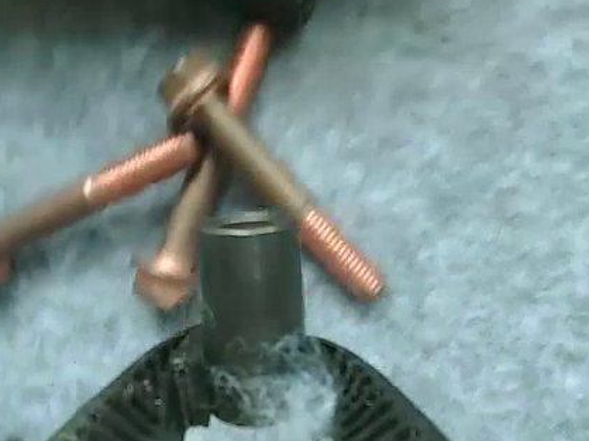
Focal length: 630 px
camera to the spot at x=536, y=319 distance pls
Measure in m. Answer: 0.161
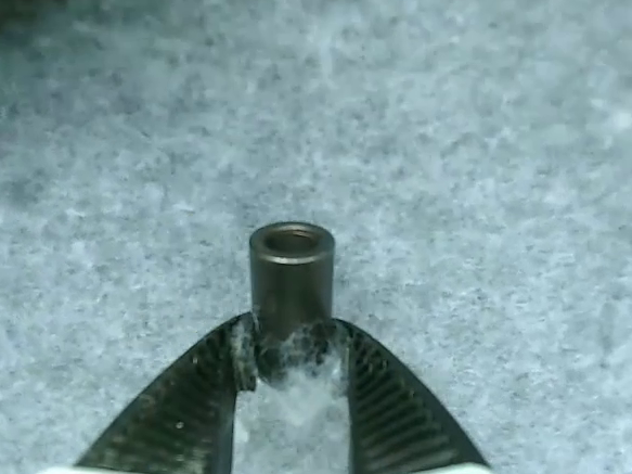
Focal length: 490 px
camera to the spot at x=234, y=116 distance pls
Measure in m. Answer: 0.123
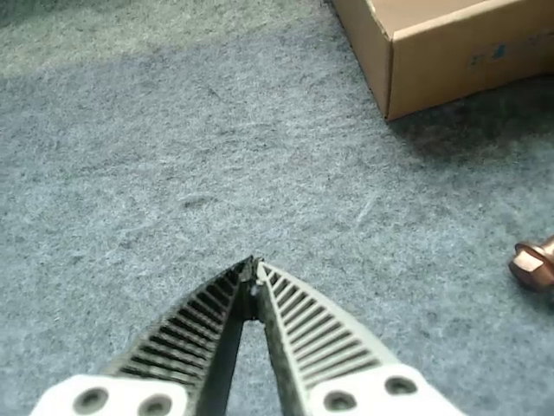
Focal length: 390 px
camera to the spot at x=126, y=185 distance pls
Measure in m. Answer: 0.211
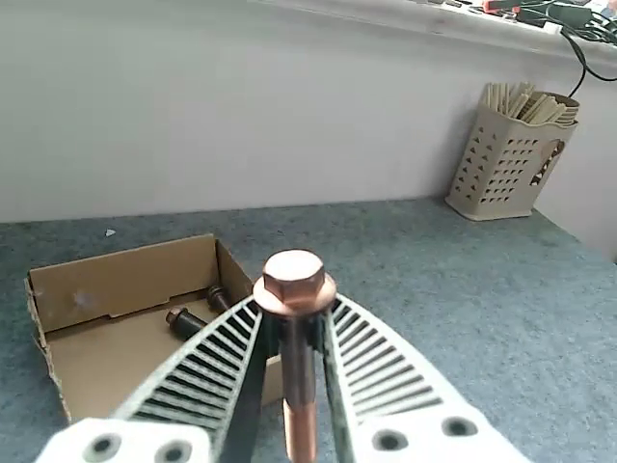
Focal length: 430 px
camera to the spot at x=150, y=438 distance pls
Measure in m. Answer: 0.073
